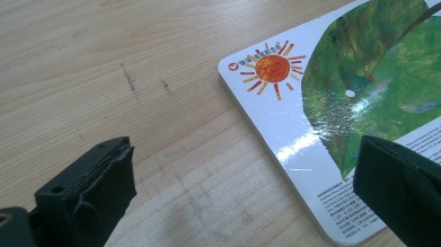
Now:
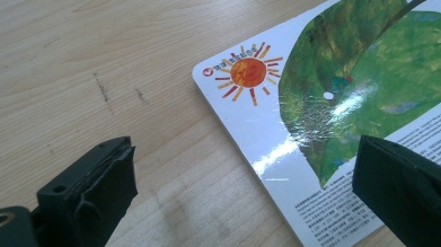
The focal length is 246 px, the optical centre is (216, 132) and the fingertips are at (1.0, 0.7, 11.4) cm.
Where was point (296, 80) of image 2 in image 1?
[319, 77]
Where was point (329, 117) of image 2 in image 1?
[351, 114]
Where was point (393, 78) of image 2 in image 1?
[413, 79]
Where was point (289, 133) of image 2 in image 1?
[311, 127]
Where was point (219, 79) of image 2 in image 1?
[244, 74]
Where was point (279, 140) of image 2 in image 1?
[302, 133]
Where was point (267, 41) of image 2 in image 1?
[291, 39]
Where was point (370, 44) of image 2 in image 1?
[391, 46]
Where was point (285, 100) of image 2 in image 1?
[308, 96]
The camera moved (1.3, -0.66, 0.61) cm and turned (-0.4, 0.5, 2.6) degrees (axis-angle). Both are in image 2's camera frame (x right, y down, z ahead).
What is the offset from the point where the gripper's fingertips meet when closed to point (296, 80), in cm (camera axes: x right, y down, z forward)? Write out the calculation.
Same point in image 1: (319, 77)
Lens distortion: small
With the camera's turn undone = (319, 77) rotated by (0.4, -0.5, -2.6) degrees = (314, 71)
Shift in x = 314 - 296 = 18 px
Pixels from centre = 314 - 216 = 98 px
Depth = (focal length * move right - pixels from centre * move ahead) / shift = (246 * 1.3 - 98 * 0.61) / 18 = (319.8 - 59.78) / 18 = 260.02 / 18 = 14.4 cm
Right of the camera = (x - centre x) * depth / focal length = (296 - 216) * 14.4 / 246 = 4.7 cm
Down from the camera = (y - centre y) * depth / focal length = (80 - 132) * 14.4 / 246 = -3.0 cm
Offset = (right, down, depth) - fingertips = (4.7, -3.0, 14.4) - (1.0, 0.7, 11.4) = (3.7, -3.7, 3.0) cm
Between the fingers? no
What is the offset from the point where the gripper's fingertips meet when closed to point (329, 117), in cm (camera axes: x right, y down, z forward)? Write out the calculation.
Same point in image 1: (351, 114)
Lens distortion: small
With the camera's turn undone = (351, 114) rotated by (0.4, -0.5, -2.6) degrees = (347, 106)
Shift in x = 347 - 329 = 18 px
Pixels from centre = 347 - 216 = 131 px
Depth = (focal length * move right - pixels from centre * move ahead) / shift = (246 * 1.3 - 131 * 0.61) / 18 = (319.8 - 79.91) / 18 = 239.89 / 18 = 13.3 cm
Right of the camera = (x - centre x) * depth / focal length = (329 - 216) * 13.3 / 246 = 6.1 cm
Down from the camera = (y - centre y) * depth / focal length = (117 - 132) * 13.3 / 246 = -0.8 cm
Offset = (right, down, depth) - fingertips = (6.1, -0.8, 13.3) - (1.0, 0.7, 11.4) = (5.1, -1.5, 1.9) cm
Between the fingers? no
